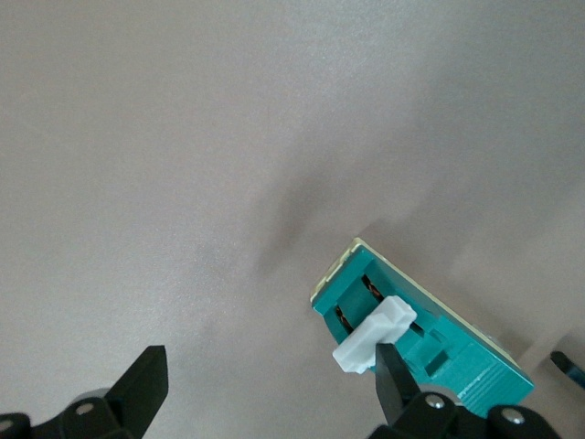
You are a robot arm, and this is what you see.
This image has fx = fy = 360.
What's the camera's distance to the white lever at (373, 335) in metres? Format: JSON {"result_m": 0.157}
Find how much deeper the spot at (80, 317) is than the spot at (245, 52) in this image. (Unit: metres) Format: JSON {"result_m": 0.038}
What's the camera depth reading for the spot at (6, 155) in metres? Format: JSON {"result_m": 0.214}
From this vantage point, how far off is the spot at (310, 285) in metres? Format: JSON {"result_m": 0.214}
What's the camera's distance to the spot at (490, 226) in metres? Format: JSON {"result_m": 0.200}
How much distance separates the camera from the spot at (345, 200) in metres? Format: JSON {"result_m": 0.203}
